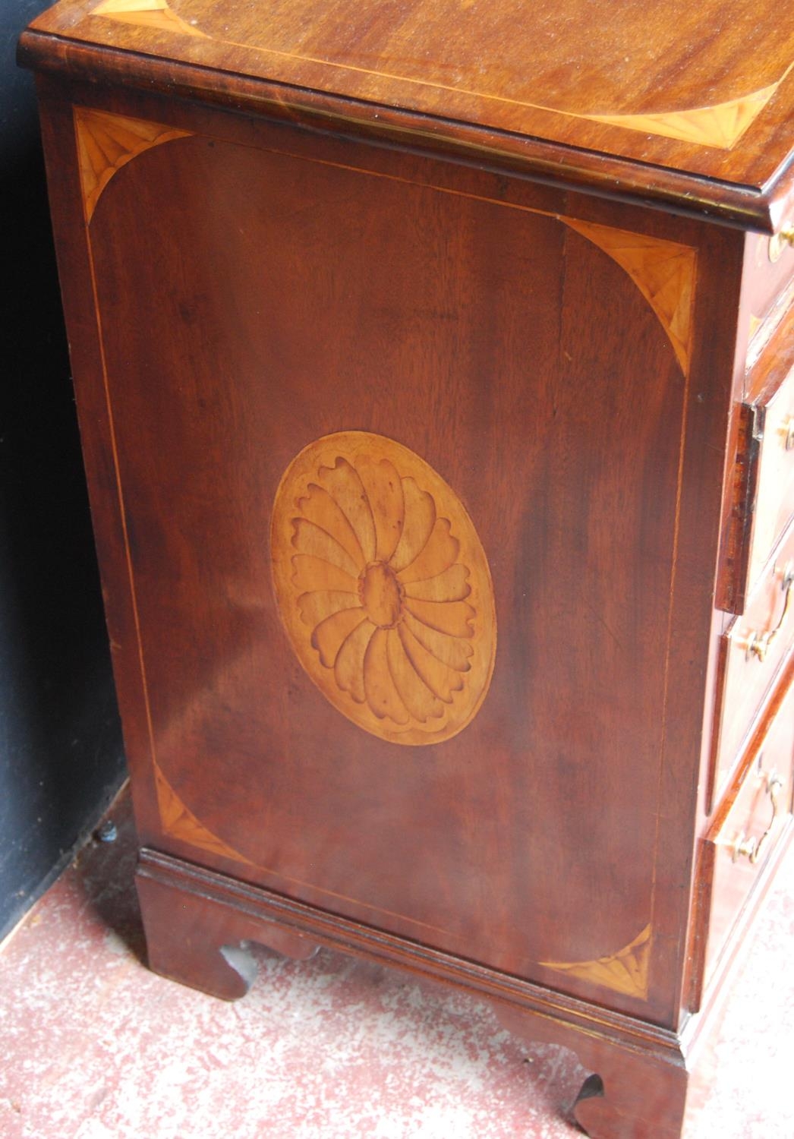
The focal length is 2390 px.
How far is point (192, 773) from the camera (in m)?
1.566
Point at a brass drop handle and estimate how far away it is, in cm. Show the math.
Position in the image: (761, 842)
Edges: (735, 861), (779, 776)
Size in pixels = sqrt((779 - 735)**2 + (861 - 776)**2) = 96 px
Real size ~ 5.9 cm
Depth = focal length * real size / size in pixels = 2390 * 5.9 / 96 = 146.9 cm
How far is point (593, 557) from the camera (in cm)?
132.3
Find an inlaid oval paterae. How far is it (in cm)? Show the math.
Position in the image: (382, 587)
Edges: (328, 436), (440, 742)
Size in pixels = sqrt((440 - 328)**2 + (742 - 436)**2) = 326 px
Real size ~ 19.0 cm
Depth = focal length * real size / size in pixels = 2390 * 19.0 / 326 = 139.3 cm
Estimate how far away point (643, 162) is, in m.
1.181
